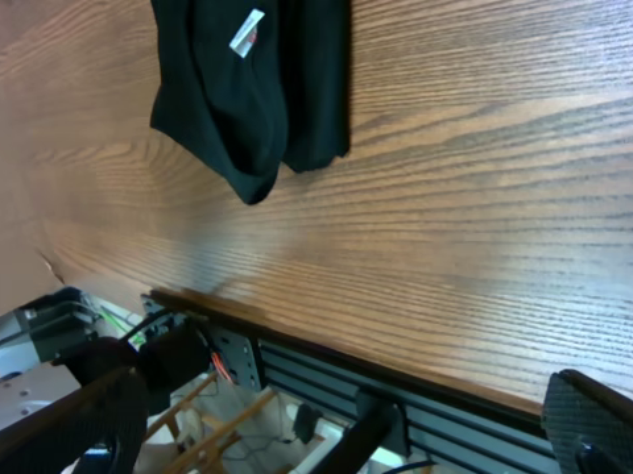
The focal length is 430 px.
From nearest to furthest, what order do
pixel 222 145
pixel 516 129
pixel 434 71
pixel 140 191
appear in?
pixel 516 129, pixel 434 71, pixel 222 145, pixel 140 191

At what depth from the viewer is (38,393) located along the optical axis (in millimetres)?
359

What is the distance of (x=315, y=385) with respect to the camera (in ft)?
1.330

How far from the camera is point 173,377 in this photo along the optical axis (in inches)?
17.90

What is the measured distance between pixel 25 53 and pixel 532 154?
740 mm

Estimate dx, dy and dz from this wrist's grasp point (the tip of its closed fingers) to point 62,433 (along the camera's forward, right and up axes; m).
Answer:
(-0.023, -0.047, 0.003)

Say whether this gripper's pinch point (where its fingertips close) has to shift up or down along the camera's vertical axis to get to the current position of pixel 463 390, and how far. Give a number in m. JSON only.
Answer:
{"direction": "down", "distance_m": 0.080}

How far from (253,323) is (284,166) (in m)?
0.195

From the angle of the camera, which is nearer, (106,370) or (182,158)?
(106,370)

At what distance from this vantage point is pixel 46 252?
2.911 ft

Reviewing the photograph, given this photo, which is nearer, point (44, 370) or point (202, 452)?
point (44, 370)

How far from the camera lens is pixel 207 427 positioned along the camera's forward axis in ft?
7.586

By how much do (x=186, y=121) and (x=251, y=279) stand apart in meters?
0.167

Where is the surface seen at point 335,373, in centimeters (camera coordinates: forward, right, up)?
(37.9, 1.8, -12.1)

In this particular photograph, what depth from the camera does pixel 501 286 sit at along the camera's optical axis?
0.265 m

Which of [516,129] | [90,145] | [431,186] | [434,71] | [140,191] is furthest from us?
[90,145]

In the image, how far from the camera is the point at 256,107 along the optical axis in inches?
13.45

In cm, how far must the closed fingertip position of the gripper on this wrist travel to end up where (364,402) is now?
28.1

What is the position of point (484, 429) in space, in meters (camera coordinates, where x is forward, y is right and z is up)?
(0.289, 0.117, -0.134)

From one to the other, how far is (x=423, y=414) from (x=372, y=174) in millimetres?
186

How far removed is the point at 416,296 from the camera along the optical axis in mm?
314

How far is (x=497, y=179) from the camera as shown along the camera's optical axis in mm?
245

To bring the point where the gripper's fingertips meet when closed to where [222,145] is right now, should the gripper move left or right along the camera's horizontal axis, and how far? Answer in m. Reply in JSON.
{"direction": "left", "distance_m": 0.084}

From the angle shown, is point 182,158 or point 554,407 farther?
point 182,158

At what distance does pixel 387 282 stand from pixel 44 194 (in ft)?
2.464

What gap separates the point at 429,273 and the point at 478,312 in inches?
1.66

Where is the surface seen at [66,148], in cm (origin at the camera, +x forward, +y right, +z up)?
(67.2, -37.8, 13.5)
